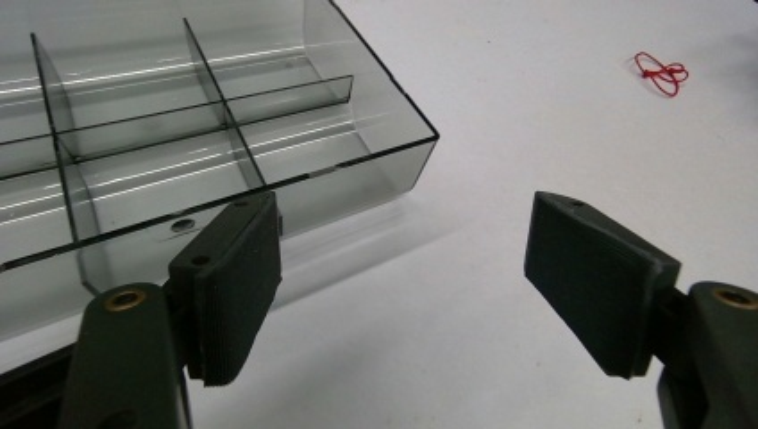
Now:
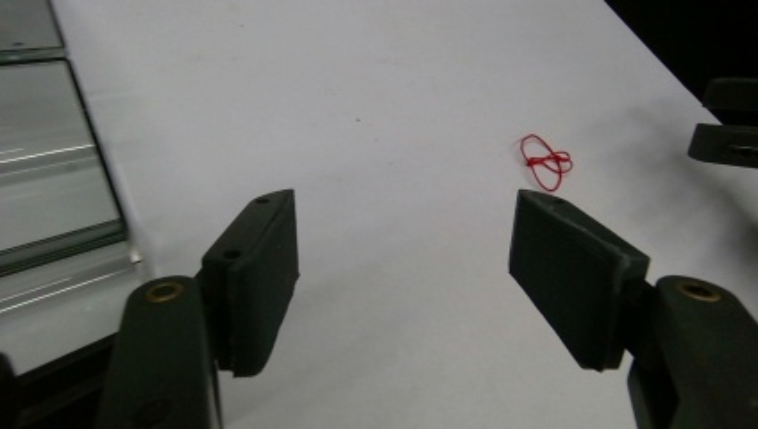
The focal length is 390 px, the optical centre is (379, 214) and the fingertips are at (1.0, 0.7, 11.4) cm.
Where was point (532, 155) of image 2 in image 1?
[647, 68]
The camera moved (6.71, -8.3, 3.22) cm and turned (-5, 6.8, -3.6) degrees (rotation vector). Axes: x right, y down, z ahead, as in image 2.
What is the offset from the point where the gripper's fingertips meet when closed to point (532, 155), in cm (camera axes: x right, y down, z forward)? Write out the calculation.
Same point in image 1: (647, 68)
Lens distortion: small
Corrected for the turn = (647, 68) rotated by (5, -6.8, 3.6) degrees = (600, 55)
Shift in y = 55 - 155 = -100 px
Pixels from centre = 55 - 214 = -159 px
Depth = (focal length * move down - pixels from centre * move ahead) / shift = (390 * (-8.3) - (-159) * 3.22) / (-100) = (-3237 - (-511.98)) / (-100) = -2725.02 / (-100) = 27.3 cm
Right of the camera = (x - centre x) * depth / focal length = (532 - 379) * 27.3 / 390 = 10.7 cm
Down from the camera = (y - centre y) * depth / focal length = (155 - 214) * 27.3 / 390 = -4.1 cm
Offset = (right, down, depth) - fingertips = (10.7, -4.1, 27.3) - (1.0, 0.7, 11.4) = (9.7, -4.8, 15.9) cm
If I closed now, would that point be between the fingertips? no
